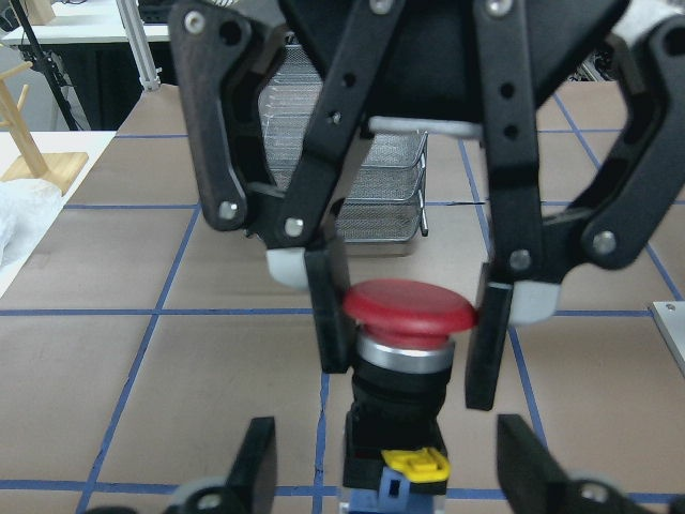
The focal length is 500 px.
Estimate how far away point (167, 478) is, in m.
0.520
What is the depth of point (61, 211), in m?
0.857
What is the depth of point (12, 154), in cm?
109.2
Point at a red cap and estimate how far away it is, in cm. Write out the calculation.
Pixel: (412, 315)
Endpoints: (344, 307), (475, 321)
Apparent size = √((475 − 344)² + (321 − 307)²) = 132 px
True size ≈ 3.8 cm
Depth = focal length × true size ÷ apparent size = 500 × 3.8 ÷ 132 = 14.4 cm
